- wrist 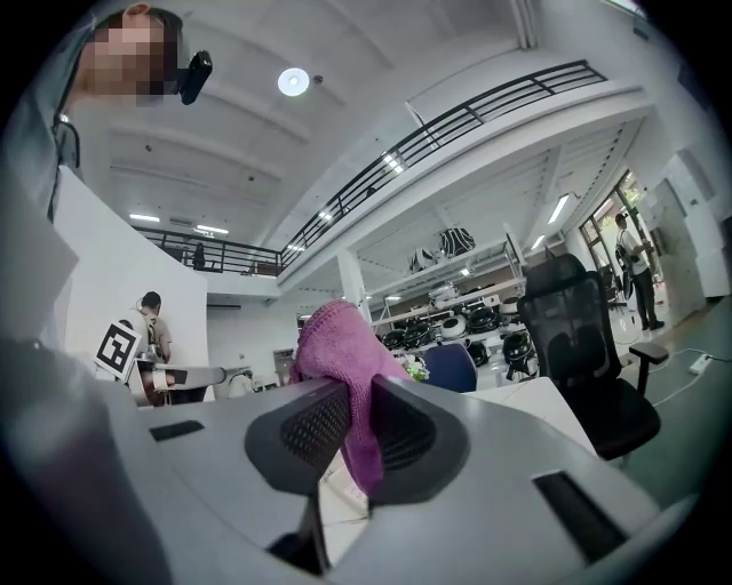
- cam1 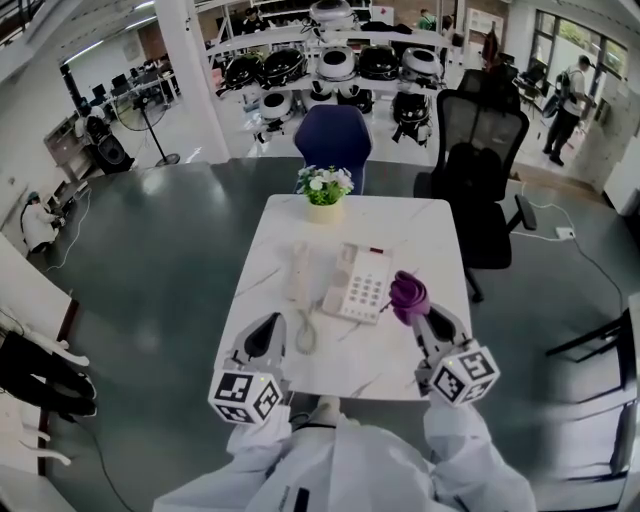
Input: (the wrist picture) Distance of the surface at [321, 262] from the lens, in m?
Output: About 3.04 m.
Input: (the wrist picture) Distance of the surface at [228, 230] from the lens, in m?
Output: 6.01 m or so.
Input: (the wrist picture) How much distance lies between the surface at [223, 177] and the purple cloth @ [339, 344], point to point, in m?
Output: Just about 6.87 m.
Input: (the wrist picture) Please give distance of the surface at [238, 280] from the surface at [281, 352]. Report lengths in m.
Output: Close to 2.48 m.
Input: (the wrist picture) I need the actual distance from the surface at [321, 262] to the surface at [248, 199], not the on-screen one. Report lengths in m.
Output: It's about 4.79 m.
